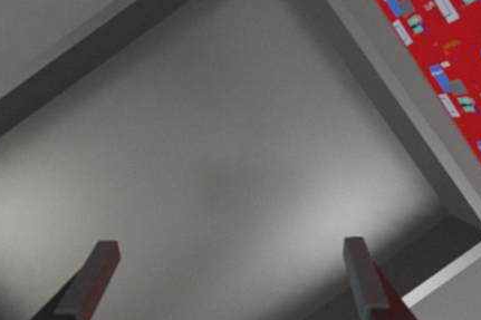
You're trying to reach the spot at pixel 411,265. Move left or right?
Right.

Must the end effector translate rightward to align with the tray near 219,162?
No.

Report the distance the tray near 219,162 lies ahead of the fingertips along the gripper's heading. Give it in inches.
About 4.1 in.

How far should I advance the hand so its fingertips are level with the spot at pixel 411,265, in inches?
About 2.6 in.

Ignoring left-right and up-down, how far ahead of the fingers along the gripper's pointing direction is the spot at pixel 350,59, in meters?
About 0.112 m.

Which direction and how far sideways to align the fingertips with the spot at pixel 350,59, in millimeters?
58 mm right.

